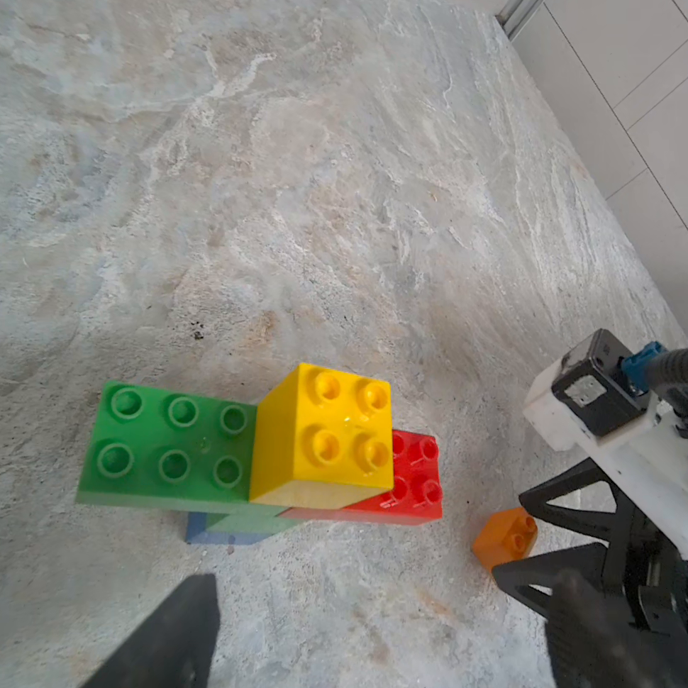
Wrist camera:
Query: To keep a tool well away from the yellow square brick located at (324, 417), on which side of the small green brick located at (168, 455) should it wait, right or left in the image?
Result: Left.
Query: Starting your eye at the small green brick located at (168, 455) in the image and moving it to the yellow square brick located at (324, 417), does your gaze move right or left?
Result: Right.
